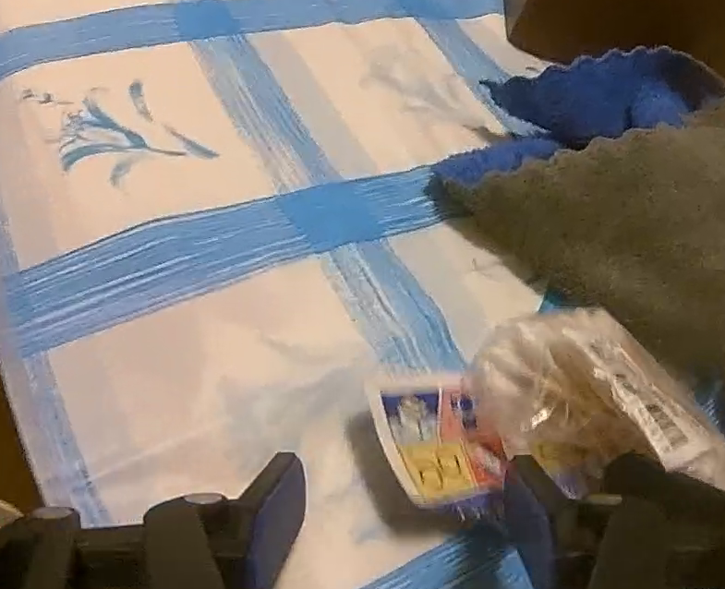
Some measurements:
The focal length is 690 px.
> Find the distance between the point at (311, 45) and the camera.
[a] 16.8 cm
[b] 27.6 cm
[b] 27.6 cm
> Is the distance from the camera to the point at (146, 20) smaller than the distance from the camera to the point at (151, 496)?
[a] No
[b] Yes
[a] No
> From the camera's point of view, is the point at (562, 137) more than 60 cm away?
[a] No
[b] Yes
[a] No
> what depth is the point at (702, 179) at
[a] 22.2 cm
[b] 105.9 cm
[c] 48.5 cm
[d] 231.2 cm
[a] 22.2 cm
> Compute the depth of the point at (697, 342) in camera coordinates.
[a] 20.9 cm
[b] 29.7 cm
[a] 20.9 cm
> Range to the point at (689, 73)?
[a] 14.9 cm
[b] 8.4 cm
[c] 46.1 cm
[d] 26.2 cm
[d] 26.2 cm
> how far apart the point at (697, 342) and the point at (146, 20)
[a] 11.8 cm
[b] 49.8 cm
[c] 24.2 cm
[c] 24.2 cm
